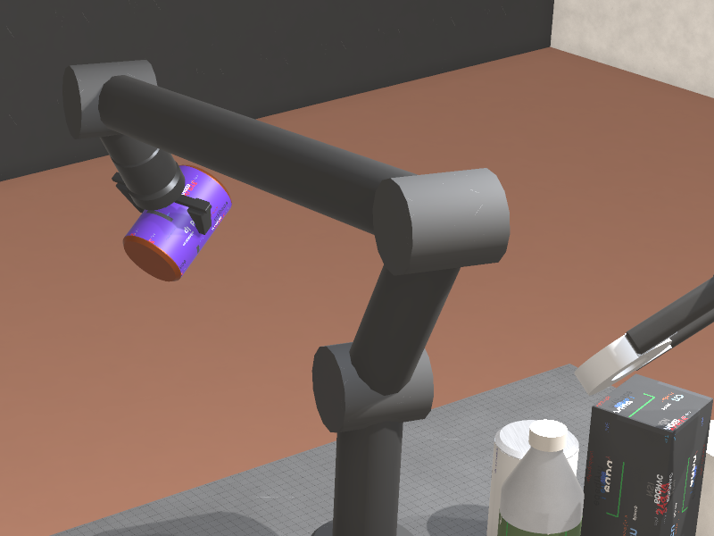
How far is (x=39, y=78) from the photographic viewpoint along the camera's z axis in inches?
192.75

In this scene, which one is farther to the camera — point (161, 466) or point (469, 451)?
point (161, 466)

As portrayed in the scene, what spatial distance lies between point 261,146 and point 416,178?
0.23m

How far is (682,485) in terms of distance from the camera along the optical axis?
1536 mm

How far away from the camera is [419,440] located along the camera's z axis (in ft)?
6.16

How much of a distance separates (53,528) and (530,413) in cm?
160.3

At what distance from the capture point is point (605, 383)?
137.1 cm

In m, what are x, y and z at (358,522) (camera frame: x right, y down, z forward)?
(0.001, 0.214, 1.592)

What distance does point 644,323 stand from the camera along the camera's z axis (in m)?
1.33

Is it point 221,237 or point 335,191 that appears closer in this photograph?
point 335,191

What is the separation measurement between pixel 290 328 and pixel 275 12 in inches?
59.25

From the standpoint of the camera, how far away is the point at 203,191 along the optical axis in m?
2.02

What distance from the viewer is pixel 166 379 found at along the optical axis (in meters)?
3.90

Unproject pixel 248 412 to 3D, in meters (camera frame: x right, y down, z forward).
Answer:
(-0.217, 0.288, 3.784)

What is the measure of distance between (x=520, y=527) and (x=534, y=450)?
62mm

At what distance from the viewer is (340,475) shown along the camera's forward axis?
1.59 meters

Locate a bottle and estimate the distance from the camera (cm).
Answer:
[542, 488], 149.7 cm

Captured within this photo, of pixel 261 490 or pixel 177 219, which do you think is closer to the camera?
pixel 261 490
